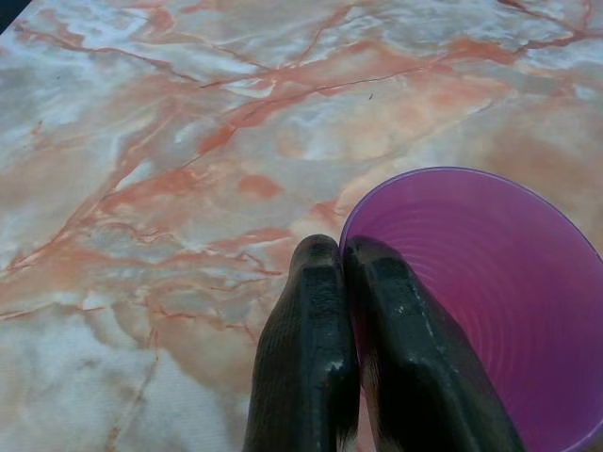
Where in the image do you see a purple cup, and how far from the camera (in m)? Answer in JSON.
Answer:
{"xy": [490, 301], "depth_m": 0.134}

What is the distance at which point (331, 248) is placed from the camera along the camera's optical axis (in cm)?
9.0

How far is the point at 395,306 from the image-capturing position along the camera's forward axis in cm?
6.4

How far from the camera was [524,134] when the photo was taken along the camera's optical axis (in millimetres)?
259

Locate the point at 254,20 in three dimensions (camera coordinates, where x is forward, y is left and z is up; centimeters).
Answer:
(37.2, 4.6, 20.0)

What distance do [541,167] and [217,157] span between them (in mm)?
204

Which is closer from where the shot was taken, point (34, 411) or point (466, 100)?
point (34, 411)

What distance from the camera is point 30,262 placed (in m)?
0.19

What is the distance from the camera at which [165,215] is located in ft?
0.70

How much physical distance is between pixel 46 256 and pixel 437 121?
0.25 m

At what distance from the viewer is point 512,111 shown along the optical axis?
0.28m

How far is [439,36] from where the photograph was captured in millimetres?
351

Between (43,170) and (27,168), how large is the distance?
12mm

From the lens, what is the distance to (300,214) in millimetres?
212

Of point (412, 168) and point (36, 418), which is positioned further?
point (412, 168)

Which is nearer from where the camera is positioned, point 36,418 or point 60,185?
point 36,418

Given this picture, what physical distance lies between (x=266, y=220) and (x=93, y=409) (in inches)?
4.49

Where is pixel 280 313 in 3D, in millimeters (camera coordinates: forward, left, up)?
(69, 4, -16)
